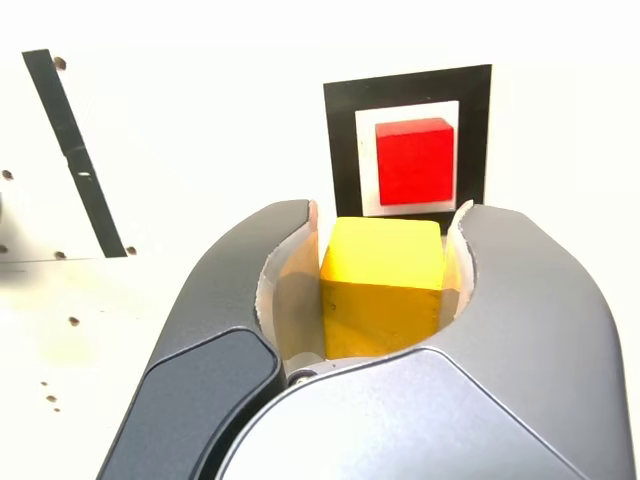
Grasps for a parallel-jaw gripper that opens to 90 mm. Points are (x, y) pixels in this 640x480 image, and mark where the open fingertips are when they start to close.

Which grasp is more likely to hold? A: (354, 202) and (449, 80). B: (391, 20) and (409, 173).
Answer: A

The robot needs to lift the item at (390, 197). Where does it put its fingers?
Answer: [[358, 160], [463, 151]]

